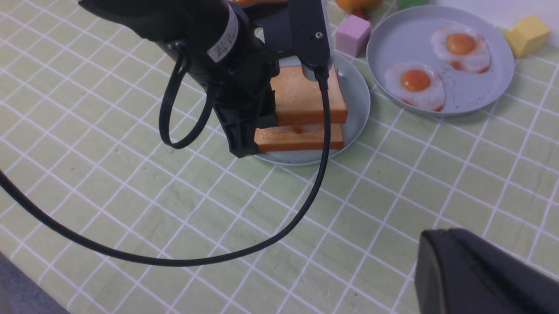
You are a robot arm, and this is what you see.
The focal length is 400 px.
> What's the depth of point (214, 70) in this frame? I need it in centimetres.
32.0 centimetres.
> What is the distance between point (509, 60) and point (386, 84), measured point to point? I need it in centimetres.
15.9 centimetres.
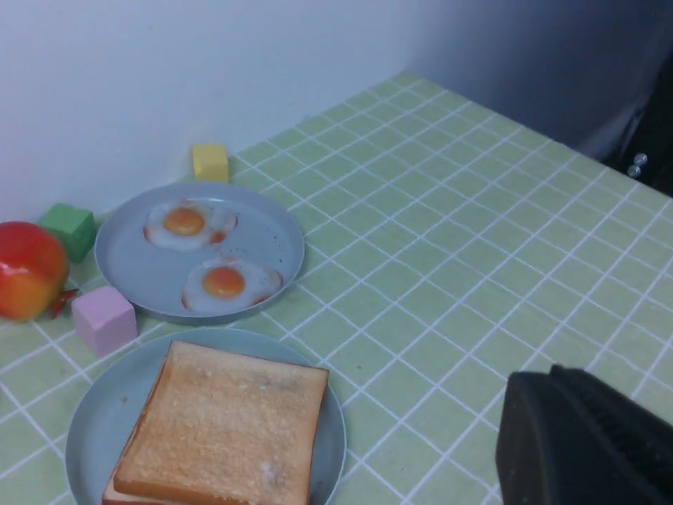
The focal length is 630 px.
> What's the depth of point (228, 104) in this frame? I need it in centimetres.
67.2 centimetres.
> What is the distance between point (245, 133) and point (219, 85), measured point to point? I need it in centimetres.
8.1 centimetres.
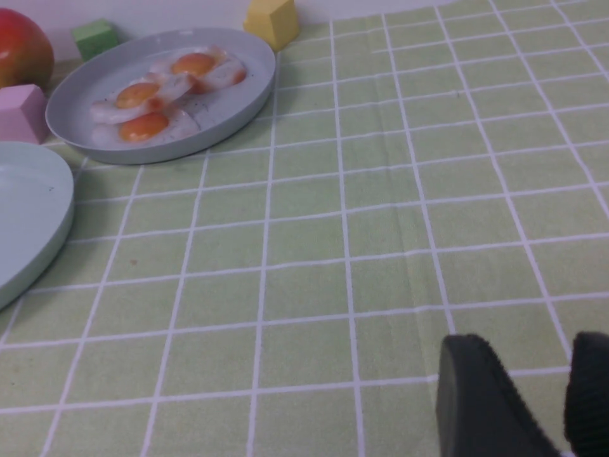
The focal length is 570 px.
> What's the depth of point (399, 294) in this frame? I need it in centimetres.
29.9 centimetres.
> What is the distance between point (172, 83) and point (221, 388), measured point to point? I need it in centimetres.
29.5 centimetres.
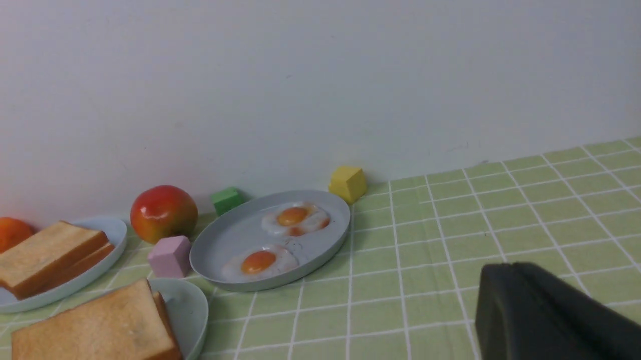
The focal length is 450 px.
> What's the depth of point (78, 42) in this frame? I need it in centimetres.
54.9 centimetres.
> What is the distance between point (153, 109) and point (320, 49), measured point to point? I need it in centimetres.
22.9 centimetres.
